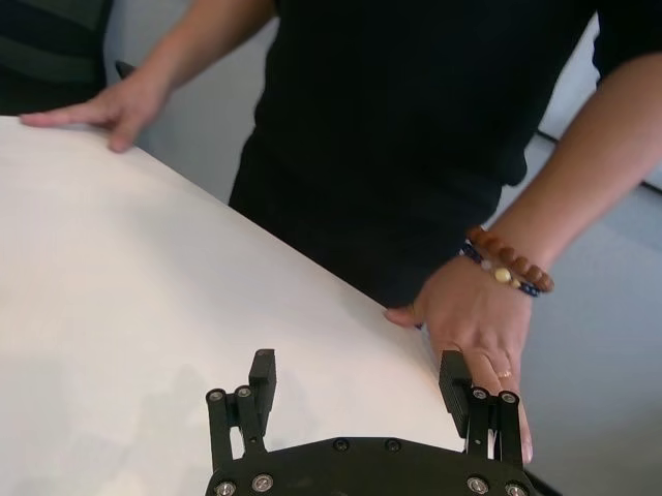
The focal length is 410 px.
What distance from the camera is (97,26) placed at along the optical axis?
1561 millimetres

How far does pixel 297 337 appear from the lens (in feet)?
1.09

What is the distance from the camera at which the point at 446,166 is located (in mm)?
430

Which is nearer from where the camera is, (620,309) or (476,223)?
(476,223)

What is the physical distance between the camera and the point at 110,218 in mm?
366

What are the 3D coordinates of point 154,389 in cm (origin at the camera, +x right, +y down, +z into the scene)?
(-10.2, 8.1, 23.6)

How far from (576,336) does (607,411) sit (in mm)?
255

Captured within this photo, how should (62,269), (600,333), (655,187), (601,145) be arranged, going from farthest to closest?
1. (600,333)
2. (655,187)
3. (601,145)
4. (62,269)

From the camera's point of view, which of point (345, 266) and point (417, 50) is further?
point (345, 266)

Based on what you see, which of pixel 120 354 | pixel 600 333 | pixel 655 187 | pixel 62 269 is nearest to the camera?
pixel 120 354

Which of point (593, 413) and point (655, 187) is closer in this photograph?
point (655, 187)

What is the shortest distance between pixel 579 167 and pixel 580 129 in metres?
0.04

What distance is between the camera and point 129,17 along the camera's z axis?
5.110 ft

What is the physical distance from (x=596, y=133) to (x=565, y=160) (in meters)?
0.03

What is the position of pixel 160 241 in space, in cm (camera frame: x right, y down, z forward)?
(-15.4, -0.8, 36.8)

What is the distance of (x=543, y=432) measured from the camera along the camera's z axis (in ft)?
4.36

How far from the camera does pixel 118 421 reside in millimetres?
211

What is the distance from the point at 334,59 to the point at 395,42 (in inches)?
2.60

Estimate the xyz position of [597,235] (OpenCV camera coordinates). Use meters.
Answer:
(0.746, -0.043, 1.133)

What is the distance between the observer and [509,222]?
365 mm

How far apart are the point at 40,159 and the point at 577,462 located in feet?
5.30

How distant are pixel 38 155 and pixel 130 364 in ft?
0.97

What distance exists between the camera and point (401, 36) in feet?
1.22
